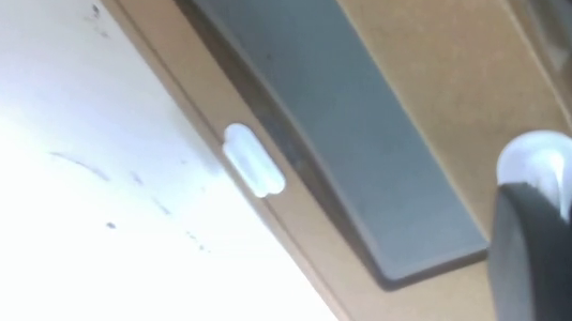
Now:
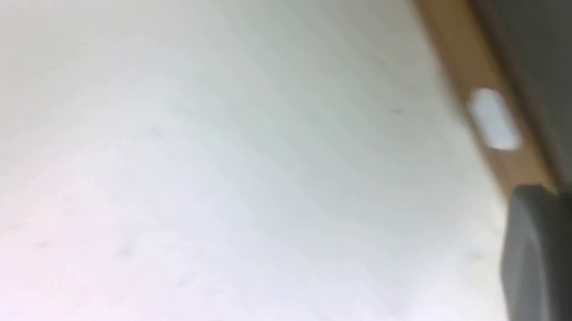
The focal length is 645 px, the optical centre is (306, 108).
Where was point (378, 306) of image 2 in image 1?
out of view
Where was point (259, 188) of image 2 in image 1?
out of view
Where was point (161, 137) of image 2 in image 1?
out of view
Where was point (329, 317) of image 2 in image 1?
out of view
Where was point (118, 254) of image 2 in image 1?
out of view
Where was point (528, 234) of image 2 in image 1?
on the gripper
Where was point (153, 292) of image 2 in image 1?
out of view
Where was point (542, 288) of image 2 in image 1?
on the gripper
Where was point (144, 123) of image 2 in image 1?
out of view
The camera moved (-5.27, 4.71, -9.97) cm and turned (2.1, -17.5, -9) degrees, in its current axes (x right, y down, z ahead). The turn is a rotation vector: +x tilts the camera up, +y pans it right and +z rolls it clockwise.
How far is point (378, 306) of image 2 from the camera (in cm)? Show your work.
Match in image 1: out of view, so can't triangulate
Estimated depth: about 29.9 cm
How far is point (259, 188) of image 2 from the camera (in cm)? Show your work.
Match in image 1: out of view, so can't triangulate
Estimated depth: about 27.8 cm
